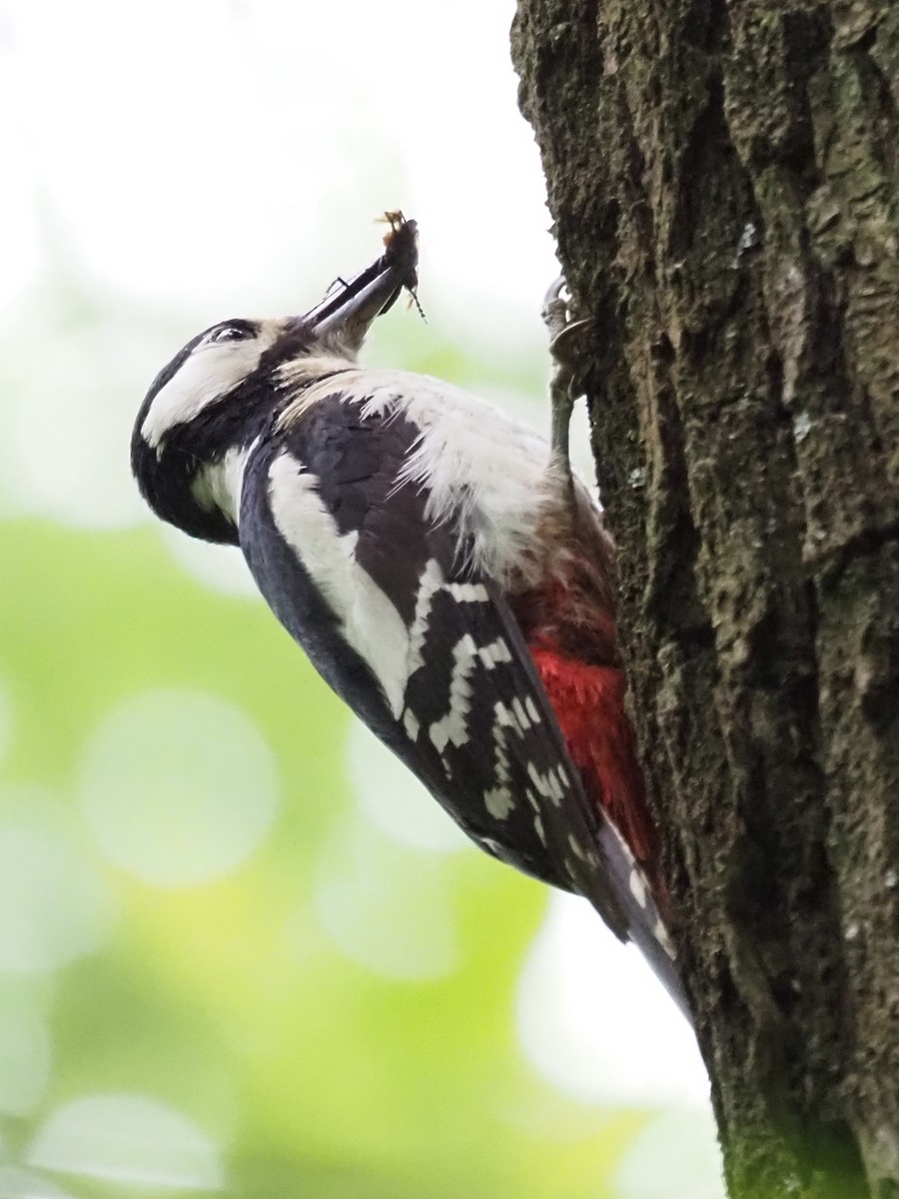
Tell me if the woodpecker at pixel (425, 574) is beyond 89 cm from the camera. Nope.
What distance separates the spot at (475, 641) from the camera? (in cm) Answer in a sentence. From the viewpoint of this photo, the spot at (475, 641) is 36.3 cm away.
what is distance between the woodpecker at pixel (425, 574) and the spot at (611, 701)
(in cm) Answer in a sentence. distance from the woodpecker at pixel (425, 574) to the spot at (611, 701) is roughly 4.7 cm
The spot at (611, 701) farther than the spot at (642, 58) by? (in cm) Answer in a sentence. Seen from the camera, the spot at (611, 701) lies further off than the spot at (642, 58) by about 6.0 cm.
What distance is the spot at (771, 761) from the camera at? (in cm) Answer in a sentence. Measured from the camera, the spot at (771, 761) is 26.3 cm away.
